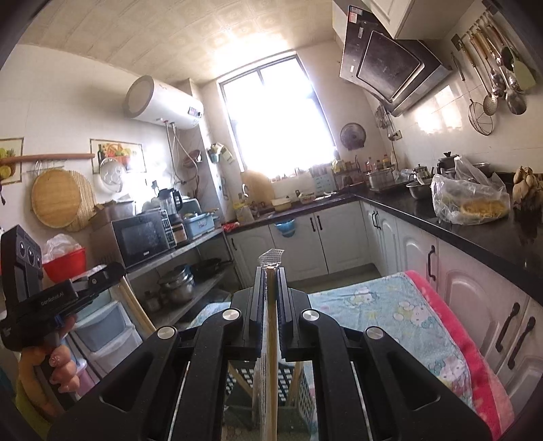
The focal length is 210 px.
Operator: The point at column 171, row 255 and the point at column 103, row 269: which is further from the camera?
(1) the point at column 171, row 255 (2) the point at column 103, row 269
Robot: (1) the point at column 171, row 255
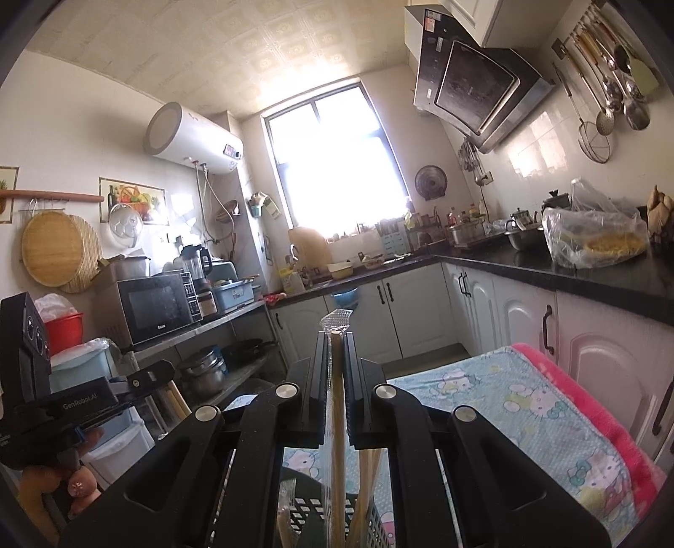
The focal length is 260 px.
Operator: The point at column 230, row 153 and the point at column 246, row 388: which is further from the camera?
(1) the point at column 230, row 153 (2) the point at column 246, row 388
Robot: (1) the point at column 230, row 153
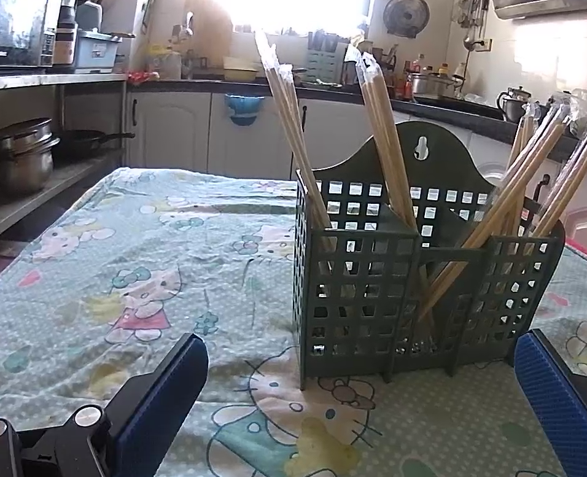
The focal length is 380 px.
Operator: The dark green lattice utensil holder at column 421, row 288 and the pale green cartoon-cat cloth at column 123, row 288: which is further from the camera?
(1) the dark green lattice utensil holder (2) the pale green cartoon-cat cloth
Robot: (2) the pale green cartoon-cat cloth
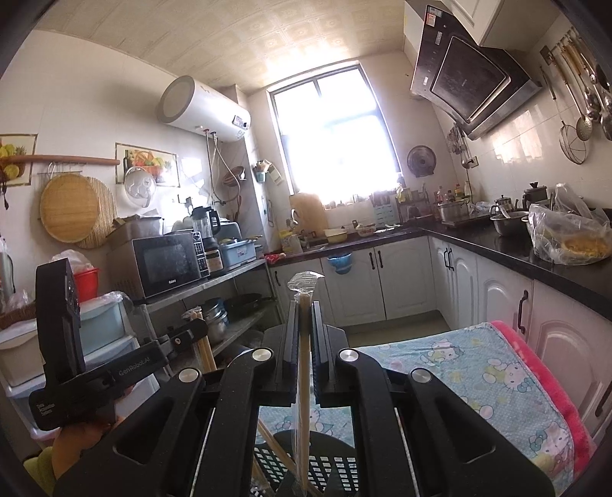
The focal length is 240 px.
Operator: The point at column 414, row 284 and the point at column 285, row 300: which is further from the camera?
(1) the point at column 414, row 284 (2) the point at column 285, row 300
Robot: (2) the point at column 285, row 300
